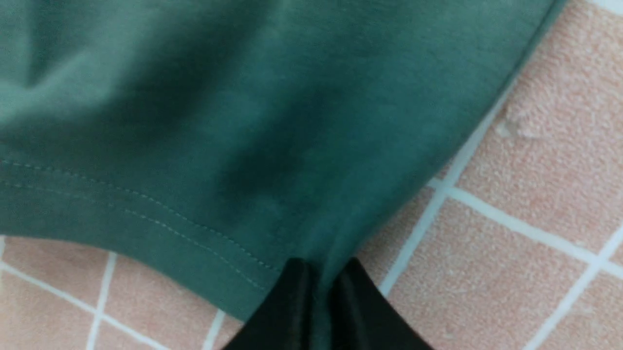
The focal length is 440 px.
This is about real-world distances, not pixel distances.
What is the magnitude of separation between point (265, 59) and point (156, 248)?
2.66 inches

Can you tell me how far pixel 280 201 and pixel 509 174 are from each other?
0.190 ft

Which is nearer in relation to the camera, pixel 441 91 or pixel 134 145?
pixel 441 91

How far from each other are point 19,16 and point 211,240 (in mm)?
79

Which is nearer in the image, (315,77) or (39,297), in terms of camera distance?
(315,77)

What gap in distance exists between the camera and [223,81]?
0.111 m

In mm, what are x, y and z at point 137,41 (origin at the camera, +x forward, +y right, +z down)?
(107, -43, -34)

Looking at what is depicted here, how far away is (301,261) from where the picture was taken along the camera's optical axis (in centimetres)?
11.0

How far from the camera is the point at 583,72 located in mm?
93

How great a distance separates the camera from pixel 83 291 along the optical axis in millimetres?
151

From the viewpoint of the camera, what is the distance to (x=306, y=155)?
0.374 feet

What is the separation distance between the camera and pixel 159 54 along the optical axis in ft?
0.353

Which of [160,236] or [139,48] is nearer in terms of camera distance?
[139,48]

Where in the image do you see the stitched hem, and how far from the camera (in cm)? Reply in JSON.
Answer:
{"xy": [160, 218], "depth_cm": 13.2}

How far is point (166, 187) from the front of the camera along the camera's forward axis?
0.421 ft

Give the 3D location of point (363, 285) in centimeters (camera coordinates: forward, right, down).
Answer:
(9.7, 1.1, 2.3)

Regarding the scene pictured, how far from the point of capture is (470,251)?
0.367 feet
